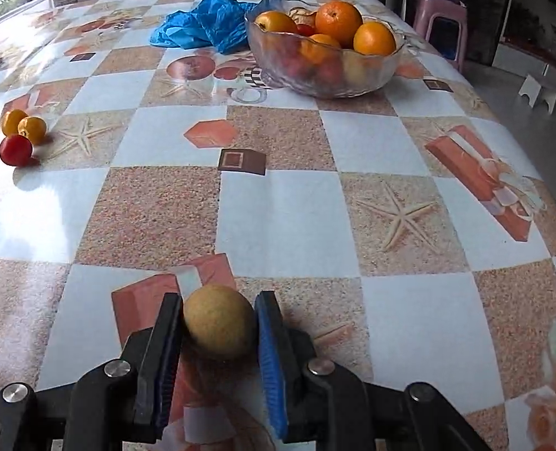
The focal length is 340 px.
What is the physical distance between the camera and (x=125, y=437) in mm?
61

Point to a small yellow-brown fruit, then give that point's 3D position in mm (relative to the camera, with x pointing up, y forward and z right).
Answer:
(220, 320), at (-31, 106, -18)

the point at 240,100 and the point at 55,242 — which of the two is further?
the point at 240,100

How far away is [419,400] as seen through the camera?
7.0cm

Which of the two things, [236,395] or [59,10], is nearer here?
[236,395]

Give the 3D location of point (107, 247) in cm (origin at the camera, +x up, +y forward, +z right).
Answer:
(-1.1, 14.1, -7.7)

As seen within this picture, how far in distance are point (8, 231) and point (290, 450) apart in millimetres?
170

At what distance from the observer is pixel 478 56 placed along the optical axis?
1756 mm

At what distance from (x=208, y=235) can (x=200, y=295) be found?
4.6cm

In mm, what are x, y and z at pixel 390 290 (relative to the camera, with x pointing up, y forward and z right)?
(-28, 142, 50)

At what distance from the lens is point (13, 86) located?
246 mm

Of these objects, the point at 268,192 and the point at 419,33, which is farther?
the point at 419,33

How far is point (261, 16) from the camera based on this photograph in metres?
0.220

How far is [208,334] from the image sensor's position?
10.4 centimetres

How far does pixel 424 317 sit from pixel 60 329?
152 mm

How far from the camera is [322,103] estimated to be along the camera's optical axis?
23.7 cm

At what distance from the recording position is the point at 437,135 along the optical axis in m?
0.222

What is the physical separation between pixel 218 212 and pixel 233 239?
0.018m
